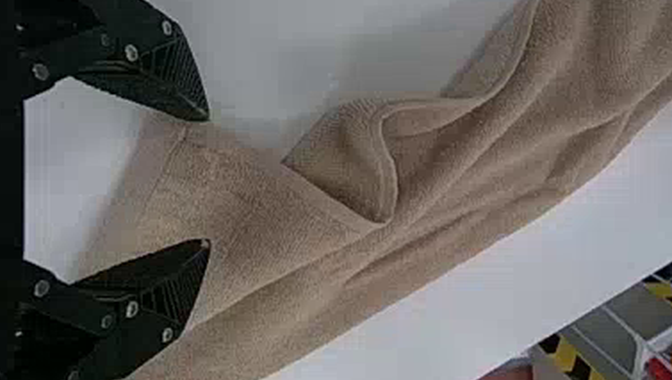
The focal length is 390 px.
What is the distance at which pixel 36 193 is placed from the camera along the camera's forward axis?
204 millimetres

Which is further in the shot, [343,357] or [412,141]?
[343,357]

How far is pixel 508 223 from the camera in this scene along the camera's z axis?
11.76 inches

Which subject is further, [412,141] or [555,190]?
[555,190]

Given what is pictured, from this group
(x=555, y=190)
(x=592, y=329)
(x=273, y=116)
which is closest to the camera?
(x=273, y=116)

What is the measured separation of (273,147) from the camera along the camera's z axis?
0.766 feet

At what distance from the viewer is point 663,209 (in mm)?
403

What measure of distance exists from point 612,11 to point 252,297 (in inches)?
11.64

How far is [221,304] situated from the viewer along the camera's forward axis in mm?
238

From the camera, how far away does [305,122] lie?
0.760 ft

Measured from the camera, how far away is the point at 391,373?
1.247ft

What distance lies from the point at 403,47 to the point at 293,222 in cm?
12.3

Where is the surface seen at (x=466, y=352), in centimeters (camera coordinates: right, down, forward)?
(13.6, 17.0, 40.4)

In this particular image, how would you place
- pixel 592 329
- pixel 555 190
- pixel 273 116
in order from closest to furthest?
pixel 273 116
pixel 555 190
pixel 592 329

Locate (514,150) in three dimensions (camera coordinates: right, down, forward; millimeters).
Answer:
(122, -27, 261)

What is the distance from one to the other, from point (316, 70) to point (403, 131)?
0.062 m

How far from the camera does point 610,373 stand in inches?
68.76

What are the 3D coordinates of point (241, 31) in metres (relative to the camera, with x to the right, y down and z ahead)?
(-0.048, -0.081, 0.197)

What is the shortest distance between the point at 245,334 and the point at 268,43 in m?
0.186

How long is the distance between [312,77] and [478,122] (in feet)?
0.348

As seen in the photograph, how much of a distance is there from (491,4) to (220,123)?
0.180 m

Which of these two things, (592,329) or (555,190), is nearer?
(555,190)

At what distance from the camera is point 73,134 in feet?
0.641
